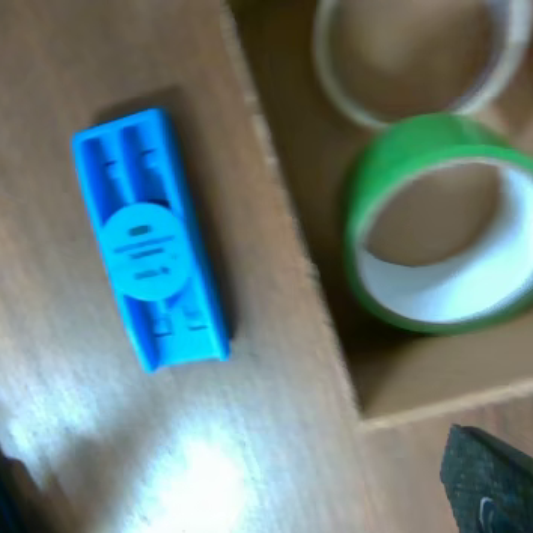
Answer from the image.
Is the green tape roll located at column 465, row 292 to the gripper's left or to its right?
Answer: right
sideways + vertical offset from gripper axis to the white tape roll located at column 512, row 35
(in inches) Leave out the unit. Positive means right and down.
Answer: [5.2, -3.0]
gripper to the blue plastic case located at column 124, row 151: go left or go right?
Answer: left
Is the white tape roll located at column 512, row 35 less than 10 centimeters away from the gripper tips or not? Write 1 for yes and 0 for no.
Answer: 0
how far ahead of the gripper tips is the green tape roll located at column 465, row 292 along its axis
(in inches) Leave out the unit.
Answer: 5.6
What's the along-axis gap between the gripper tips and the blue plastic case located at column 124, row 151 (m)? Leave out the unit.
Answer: 0.198
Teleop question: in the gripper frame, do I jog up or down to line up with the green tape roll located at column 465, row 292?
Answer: down
